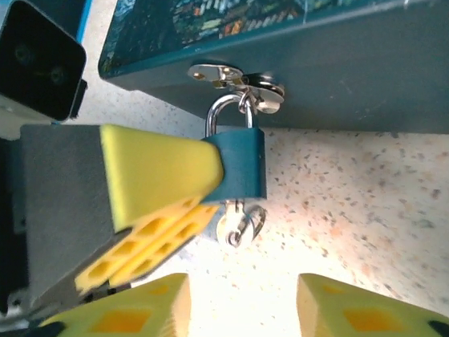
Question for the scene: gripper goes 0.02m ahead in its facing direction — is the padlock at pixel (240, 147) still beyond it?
yes
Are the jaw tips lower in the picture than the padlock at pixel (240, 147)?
yes
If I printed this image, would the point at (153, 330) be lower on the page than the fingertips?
yes
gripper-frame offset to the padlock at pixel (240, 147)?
0.001m left, 0.032m up and 0.033m forward
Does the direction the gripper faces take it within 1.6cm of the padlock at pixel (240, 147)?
no
